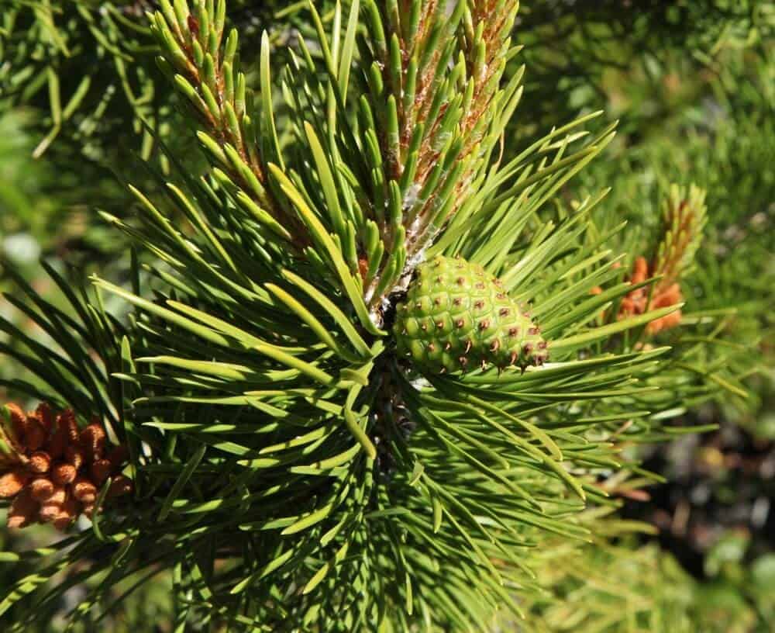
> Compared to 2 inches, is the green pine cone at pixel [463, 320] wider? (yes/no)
No.
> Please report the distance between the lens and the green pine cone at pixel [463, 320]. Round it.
About 14 inches.
